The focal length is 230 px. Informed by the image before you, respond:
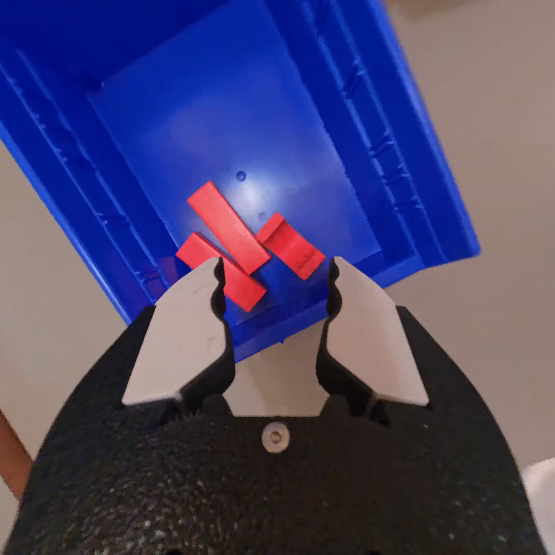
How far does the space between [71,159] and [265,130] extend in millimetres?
156

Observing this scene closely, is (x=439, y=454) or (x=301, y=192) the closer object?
(x=439, y=454)

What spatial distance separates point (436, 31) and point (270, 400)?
40.1cm

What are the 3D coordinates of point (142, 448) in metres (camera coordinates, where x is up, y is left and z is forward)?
(-0.035, 0.027, 0.047)

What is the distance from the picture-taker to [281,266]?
0.797 feet

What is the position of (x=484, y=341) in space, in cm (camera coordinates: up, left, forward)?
(-7.1, -22.9, 25.8)

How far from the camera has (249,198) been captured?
23.2 centimetres

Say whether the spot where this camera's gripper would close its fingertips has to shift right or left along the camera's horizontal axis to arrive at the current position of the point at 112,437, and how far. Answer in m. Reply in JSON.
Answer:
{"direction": "left", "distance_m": 0.037}

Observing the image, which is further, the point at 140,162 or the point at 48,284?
the point at 48,284

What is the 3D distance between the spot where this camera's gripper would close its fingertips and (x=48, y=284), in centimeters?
26.5

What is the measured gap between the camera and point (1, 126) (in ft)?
0.425

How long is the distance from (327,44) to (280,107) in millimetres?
63

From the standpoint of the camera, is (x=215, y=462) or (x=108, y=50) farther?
(x=108, y=50)

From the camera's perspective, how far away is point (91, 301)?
0.251 meters

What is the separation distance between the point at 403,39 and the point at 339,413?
1.020 ft

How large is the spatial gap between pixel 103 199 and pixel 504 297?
0.390 metres

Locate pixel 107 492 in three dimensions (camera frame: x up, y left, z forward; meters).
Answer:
(-0.038, 0.030, 0.042)

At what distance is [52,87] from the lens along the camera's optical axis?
7.01 inches

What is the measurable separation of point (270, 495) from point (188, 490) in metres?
0.015

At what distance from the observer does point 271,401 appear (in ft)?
0.889

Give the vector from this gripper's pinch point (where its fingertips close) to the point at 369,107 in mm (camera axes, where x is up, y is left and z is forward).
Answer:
(105, -63, 16)

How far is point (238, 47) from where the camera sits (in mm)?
211

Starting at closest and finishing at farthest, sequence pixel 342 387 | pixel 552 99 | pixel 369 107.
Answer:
pixel 342 387 → pixel 369 107 → pixel 552 99

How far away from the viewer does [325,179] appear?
0.753 ft

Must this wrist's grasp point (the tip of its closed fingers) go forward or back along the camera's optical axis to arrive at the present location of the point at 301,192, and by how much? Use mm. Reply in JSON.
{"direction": "forward", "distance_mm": 88}

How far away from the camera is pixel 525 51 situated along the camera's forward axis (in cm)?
21.3

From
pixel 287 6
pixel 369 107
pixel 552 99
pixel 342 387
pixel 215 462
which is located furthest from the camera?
pixel 552 99
